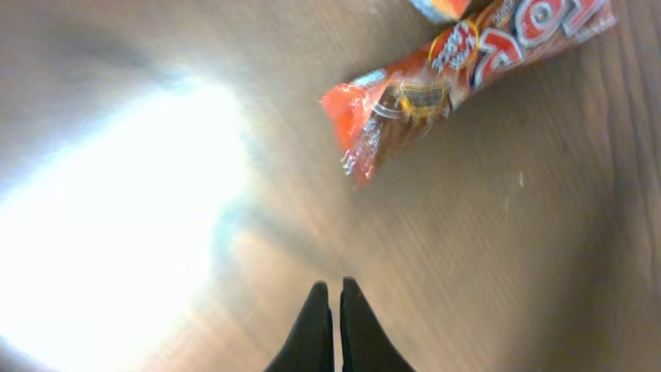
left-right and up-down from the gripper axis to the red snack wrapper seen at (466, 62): 7.0 centimetres right and 5.7 centimetres up
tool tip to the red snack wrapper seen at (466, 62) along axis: 10.8 centimetres
